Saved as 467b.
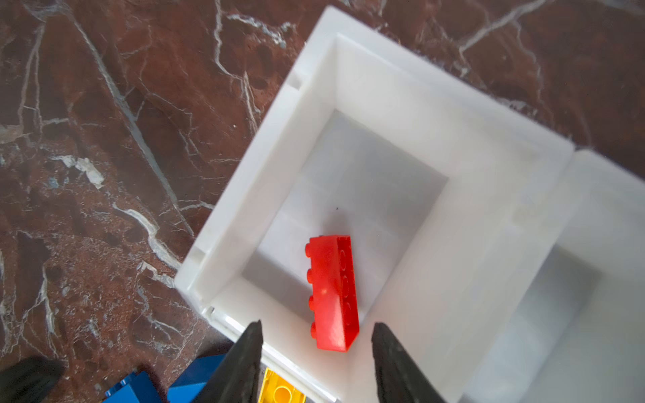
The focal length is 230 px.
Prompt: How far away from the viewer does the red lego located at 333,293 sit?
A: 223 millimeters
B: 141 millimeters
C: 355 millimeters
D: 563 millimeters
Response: B: 141 millimeters

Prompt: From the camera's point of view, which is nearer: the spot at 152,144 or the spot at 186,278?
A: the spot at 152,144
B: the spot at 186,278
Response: B: the spot at 186,278

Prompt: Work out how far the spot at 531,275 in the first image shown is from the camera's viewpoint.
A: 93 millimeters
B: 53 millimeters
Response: A: 93 millimeters

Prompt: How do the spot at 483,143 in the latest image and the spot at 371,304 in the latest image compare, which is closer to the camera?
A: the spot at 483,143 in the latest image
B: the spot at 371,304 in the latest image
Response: A: the spot at 483,143 in the latest image

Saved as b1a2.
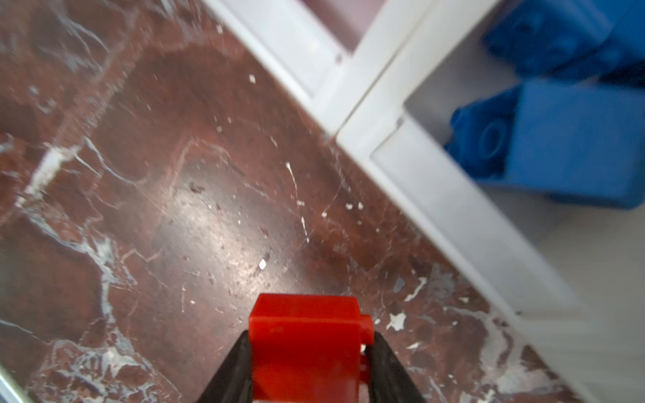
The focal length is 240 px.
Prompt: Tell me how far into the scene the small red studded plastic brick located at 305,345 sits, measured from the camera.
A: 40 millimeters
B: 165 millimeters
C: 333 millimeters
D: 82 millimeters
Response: D: 82 millimeters

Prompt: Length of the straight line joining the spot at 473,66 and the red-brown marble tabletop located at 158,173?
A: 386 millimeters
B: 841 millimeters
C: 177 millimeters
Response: C: 177 millimeters

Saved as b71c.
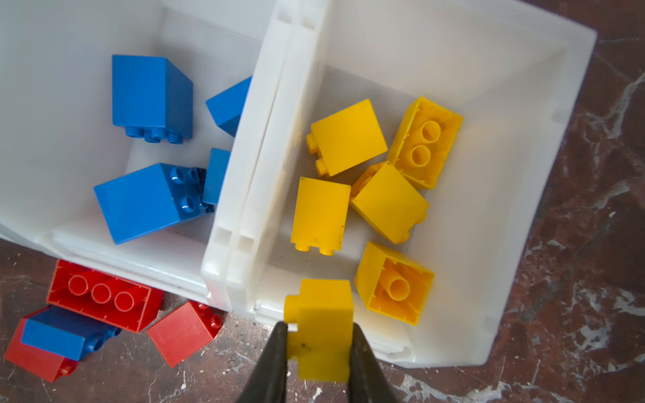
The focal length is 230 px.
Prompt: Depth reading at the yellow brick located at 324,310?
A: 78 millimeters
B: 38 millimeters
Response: A: 78 millimeters

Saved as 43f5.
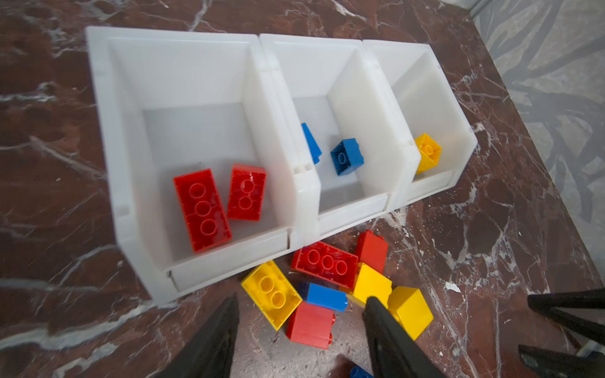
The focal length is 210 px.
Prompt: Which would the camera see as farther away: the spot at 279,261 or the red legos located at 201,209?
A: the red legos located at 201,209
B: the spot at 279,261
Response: B: the spot at 279,261

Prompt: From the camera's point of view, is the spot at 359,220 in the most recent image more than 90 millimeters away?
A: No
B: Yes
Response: B: Yes

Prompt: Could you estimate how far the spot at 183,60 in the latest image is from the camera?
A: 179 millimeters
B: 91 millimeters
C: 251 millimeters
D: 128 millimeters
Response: A: 179 millimeters

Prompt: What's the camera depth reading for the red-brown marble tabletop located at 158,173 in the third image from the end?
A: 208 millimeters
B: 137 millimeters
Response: B: 137 millimeters

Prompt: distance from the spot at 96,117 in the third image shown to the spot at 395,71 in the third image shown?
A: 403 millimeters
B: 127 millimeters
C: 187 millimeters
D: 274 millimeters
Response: C: 187 millimeters

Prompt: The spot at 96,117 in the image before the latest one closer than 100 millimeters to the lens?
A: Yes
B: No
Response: B: No

